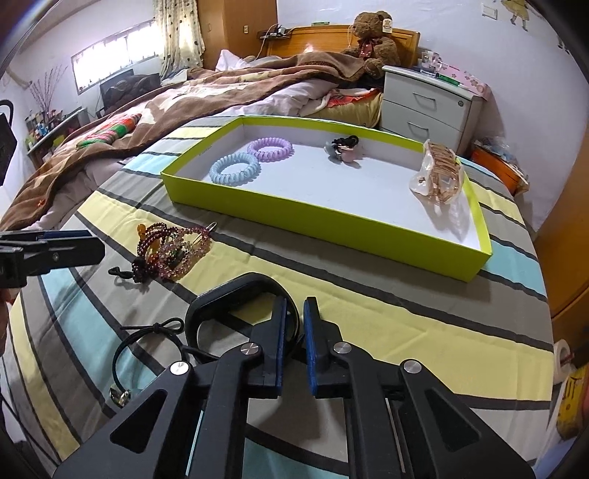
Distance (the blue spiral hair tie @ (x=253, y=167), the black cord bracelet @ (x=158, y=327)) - 16.6cm
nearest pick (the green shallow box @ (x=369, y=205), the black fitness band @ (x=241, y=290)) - the black fitness band
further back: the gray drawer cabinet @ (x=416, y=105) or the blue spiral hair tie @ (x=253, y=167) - the gray drawer cabinet
